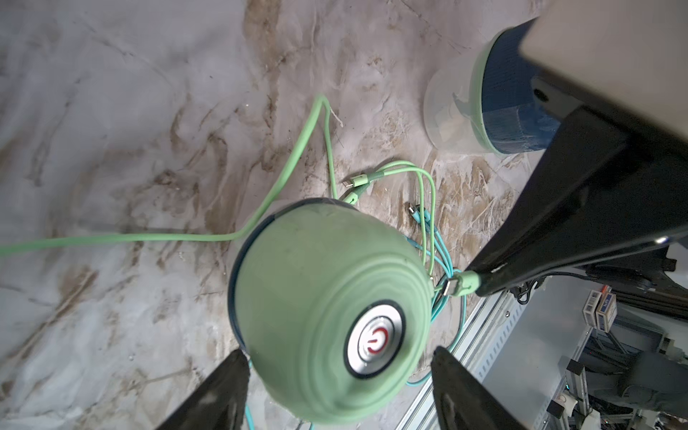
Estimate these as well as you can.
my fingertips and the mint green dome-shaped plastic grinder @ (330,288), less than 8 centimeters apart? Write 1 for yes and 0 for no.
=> 1
